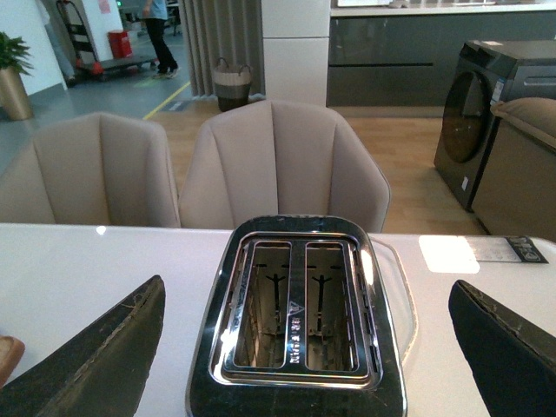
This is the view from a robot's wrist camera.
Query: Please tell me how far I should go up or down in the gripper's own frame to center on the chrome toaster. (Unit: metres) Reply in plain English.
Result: Offset is 0.143 meters down.
